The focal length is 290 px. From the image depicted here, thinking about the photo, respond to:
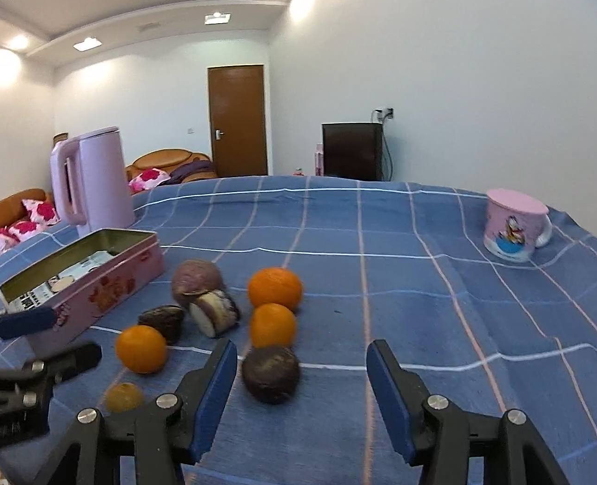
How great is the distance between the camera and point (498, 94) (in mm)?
850

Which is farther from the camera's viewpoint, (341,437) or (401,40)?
(401,40)

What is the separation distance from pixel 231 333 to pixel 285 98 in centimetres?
376.1

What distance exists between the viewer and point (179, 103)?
369.5cm

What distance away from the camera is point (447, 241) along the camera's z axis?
384 mm

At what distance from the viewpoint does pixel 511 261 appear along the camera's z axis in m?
0.320

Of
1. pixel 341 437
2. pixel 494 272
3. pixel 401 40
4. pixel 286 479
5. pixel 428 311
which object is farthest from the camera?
pixel 401 40

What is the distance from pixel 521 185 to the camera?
0.860m

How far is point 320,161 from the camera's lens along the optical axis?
2.462 metres

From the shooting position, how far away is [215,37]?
3518 millimetres

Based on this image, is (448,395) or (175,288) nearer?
(448,395)

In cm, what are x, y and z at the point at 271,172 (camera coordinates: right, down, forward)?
(-42.9, -113.1, 452.0)

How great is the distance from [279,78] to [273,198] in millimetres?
3748

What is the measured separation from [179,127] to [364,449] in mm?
4518

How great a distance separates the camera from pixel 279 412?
14.6 cm

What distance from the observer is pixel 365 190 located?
468 mm

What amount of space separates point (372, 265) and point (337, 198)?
18.5 centimetres

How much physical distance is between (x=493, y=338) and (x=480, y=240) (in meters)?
0.255

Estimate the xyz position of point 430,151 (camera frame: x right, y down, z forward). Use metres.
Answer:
(0.695, -0.495, 1.351)

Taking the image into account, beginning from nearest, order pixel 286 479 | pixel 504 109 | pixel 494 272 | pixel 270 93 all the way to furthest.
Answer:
pixel 286 479
pixel 494 272
pixel 504 109
pixel 270 93

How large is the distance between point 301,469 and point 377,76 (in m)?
2.014

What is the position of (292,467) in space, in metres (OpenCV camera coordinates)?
(-0.003, 0.113, 0.112)
